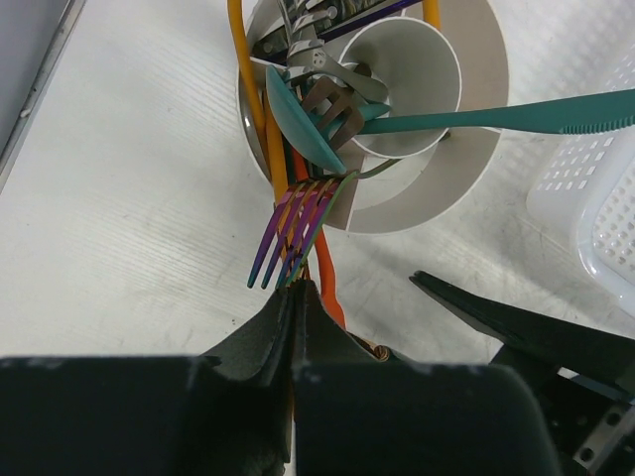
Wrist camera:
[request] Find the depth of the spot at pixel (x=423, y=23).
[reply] It's about 17.1 centimeters away.
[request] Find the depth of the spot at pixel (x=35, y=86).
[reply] It's about 28.1 centimeters away.
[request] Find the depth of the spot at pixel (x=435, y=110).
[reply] It's about 20.1 centimeters away.
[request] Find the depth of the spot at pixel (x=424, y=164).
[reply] It's about 31.2 centimeters away.
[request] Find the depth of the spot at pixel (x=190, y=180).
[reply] It's about 28.5 centimeters away.
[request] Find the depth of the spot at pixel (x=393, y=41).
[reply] It's about 19.4 centimeters away.
